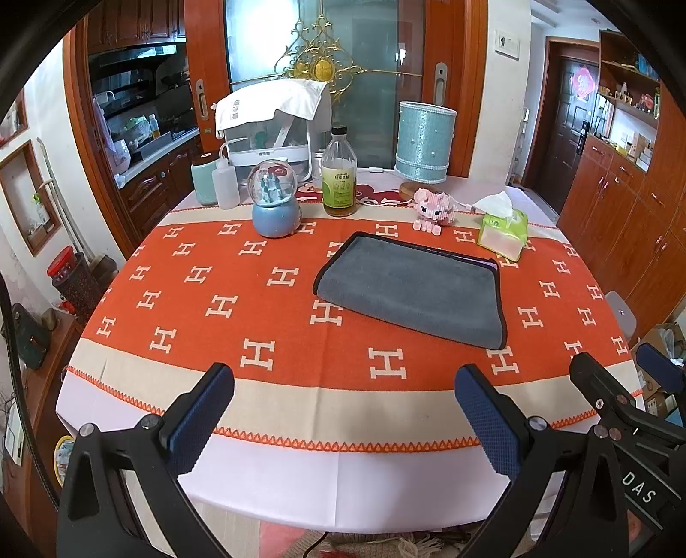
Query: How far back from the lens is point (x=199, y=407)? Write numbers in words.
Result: eighty millimetres
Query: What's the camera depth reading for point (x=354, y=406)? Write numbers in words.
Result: two hundred ninety-one millimetres
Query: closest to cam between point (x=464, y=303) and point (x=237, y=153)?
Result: point (x=464, y=303)
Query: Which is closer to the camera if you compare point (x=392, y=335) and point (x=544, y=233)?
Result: point (x=392, y=335)
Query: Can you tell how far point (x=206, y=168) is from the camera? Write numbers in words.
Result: five hundred fifty-nine millimetres
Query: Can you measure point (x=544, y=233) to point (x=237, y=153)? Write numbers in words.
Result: eight hundred seventy-seven millimetres
